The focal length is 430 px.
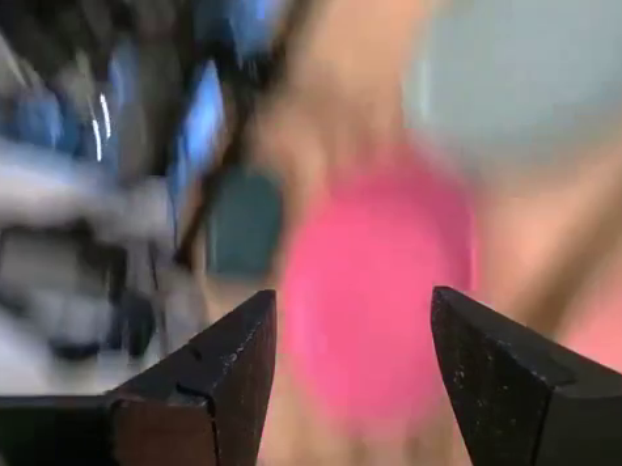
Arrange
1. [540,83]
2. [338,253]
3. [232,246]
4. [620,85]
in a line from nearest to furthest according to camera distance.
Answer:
[620,85] → [540,83] → [338,253] → [232,246]

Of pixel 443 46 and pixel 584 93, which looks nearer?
pixel 584 93

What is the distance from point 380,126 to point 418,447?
0.316m

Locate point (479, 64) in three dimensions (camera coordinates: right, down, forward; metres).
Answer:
(0.126, -0.125, 0.315)

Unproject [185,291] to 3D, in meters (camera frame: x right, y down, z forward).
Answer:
(-0.233, 0.108, 0.792)

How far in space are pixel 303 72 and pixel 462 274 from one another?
46.5 cm

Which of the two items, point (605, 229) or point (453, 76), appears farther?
point (453, 76)

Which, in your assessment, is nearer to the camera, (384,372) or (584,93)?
(584,93)

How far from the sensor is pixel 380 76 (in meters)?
0.489

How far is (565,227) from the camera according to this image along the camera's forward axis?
0.244 metres

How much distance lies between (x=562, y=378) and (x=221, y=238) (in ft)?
2.188

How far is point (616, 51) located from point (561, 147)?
0.060 m

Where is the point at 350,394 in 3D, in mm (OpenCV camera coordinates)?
(32, 130, 340)

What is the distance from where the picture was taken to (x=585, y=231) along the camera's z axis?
9.38 inches

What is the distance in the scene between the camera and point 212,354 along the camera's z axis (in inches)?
2.75

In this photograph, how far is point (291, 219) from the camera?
22.18 inches

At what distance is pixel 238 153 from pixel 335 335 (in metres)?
0.475

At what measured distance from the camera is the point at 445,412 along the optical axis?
0.306 m

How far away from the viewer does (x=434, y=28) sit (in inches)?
13.54

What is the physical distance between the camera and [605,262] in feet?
0.826

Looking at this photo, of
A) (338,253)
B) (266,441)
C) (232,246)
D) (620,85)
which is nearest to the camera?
(620,85)

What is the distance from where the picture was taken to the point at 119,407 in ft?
0.120

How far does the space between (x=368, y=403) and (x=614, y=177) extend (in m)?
0.224
